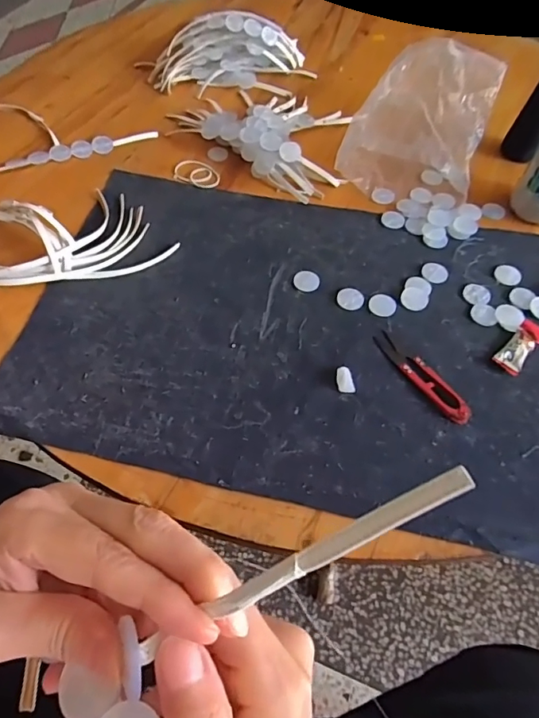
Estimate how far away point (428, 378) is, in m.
0.42
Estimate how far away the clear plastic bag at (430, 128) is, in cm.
58.9
